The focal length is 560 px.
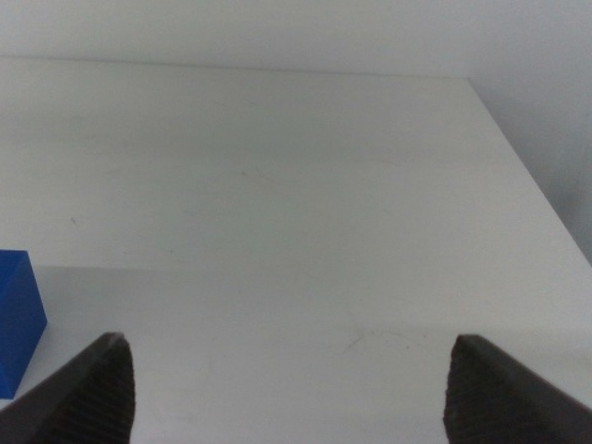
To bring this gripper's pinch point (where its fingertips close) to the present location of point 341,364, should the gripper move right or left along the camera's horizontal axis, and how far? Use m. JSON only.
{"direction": "right", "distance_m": 0.024}

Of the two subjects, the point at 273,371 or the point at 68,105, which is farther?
the point at 68,105

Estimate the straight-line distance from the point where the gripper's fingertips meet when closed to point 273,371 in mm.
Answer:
174

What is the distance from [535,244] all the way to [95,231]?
299 mm

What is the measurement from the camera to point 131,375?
11.3 centimetres

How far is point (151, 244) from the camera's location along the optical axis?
361mm

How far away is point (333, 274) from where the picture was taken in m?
0.352

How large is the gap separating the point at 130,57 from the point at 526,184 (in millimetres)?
421

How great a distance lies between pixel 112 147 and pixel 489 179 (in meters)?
0.309

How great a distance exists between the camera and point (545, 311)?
0.339 m

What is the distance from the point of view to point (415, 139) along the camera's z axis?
1.670 feet

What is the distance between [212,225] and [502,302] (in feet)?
0.626

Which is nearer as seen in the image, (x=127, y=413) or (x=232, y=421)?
(x=127, y=413)

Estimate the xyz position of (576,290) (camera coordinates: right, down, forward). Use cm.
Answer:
(17.2, 4.2, 35.6)

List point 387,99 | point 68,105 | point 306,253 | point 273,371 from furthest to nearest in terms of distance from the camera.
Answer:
point 387,99 > point 68,105 > point 306,253 > point 273,371

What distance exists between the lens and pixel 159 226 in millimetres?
379

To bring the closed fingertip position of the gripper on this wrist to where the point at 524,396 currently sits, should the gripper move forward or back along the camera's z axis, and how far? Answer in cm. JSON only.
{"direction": "back", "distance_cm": 2.9}

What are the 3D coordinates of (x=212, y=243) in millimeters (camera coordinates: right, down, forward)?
(-55, 14, 368)

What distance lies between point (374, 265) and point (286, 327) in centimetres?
8.0

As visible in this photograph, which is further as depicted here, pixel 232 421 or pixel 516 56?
pixel 516 56

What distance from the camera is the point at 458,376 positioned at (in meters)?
0.114

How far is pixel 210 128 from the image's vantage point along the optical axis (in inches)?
19.66

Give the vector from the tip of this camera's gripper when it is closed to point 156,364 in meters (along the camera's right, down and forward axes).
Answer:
(-0.072, 0.042, 0.165)

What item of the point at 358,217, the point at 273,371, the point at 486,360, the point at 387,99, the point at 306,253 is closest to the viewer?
the point at 486,360

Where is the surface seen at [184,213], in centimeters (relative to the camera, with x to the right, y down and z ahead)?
(-7.9, -0.6, 39.2)

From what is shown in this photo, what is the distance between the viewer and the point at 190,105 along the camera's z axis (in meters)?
0.536

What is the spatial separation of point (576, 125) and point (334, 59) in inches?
11.20
